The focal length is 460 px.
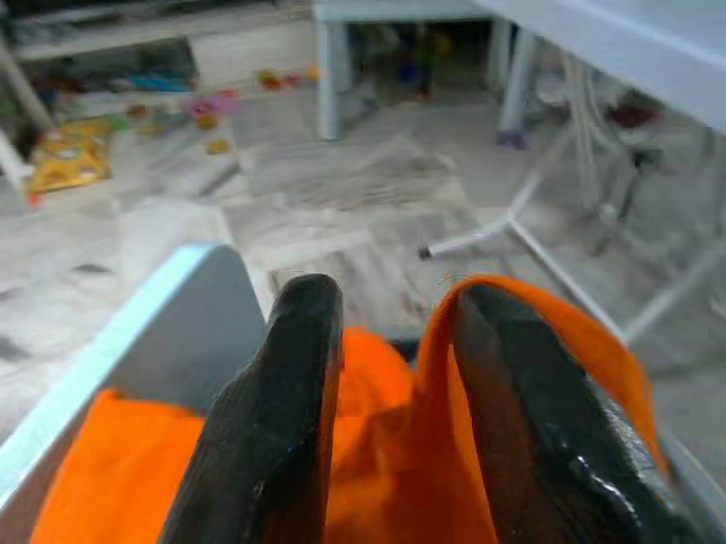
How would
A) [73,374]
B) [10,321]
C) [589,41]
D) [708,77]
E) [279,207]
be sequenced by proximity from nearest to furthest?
[73,374]
[708,77]
[589,41]
[10,321]
[279,207]

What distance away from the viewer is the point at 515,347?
70mm

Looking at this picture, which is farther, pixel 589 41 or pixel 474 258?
pixel 474 258

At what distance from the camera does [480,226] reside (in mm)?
1245

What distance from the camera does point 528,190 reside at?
1.041 metres

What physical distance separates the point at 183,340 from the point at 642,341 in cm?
96.6

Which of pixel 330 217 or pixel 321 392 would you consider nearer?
pixel 321 392

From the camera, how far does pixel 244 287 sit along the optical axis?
369 millimetres

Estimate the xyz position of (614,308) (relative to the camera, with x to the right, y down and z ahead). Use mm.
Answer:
(554, 82, 1025)

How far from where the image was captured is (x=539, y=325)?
0.074 metres

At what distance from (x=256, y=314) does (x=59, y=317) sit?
0.913 m

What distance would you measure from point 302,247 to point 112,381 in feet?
3.160

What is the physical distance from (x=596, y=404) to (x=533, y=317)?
0.019 meters

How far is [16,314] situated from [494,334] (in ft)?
4.291

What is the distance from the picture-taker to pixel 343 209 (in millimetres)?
1310

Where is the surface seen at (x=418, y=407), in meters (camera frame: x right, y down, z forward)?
(0.012, 0.031, 0.106)

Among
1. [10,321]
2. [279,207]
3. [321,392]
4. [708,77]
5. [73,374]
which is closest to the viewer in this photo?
[321,392]

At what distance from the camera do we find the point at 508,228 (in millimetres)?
1241

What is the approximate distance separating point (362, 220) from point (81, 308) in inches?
28.56

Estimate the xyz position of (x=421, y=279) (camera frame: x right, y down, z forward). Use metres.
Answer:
(0.132, 0.018, 1.111)

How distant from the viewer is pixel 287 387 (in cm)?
6.1

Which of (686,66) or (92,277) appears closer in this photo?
(686,66)

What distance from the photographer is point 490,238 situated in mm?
1207
